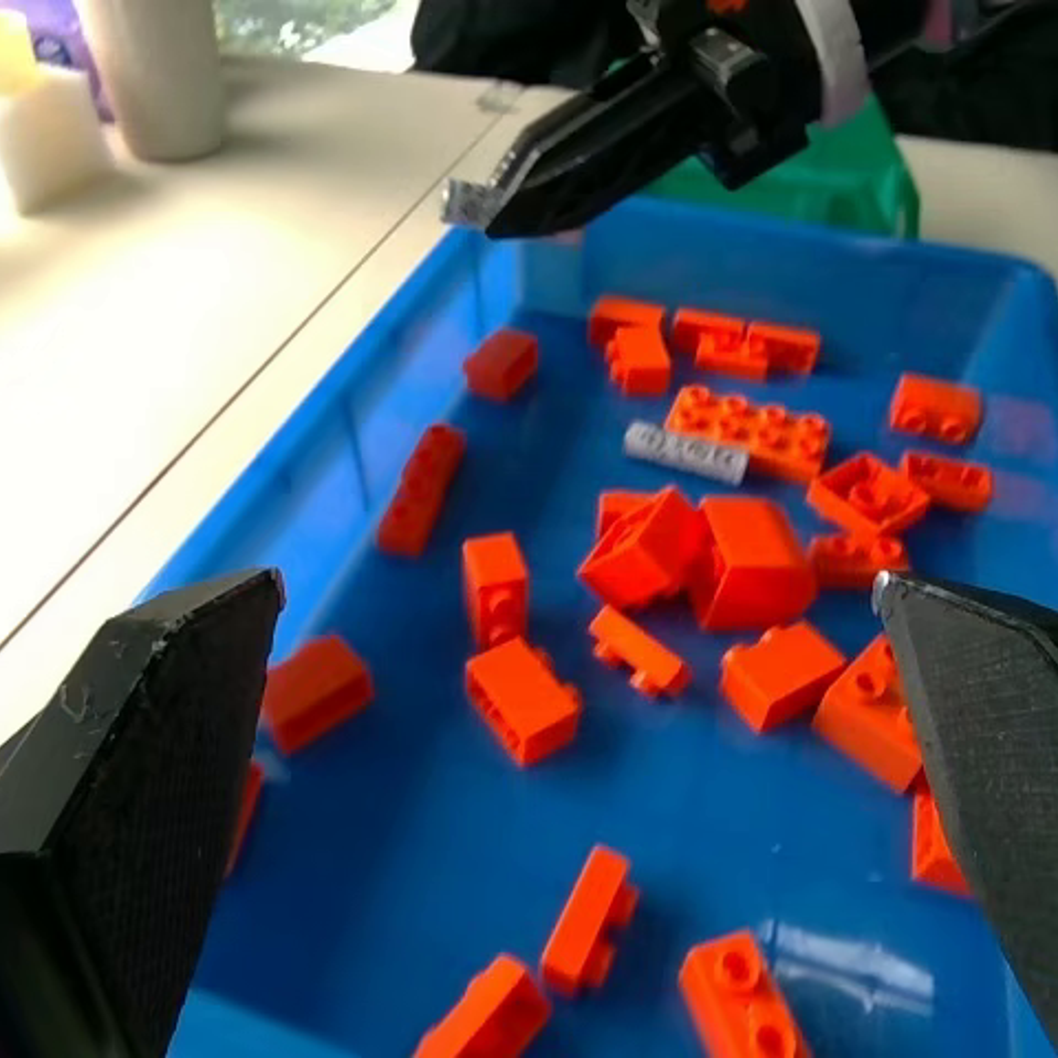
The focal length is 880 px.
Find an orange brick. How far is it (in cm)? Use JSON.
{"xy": [578, 957], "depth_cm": 18.4}
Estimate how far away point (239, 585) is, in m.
0.088
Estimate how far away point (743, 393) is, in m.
0.354
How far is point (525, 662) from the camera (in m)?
0.238
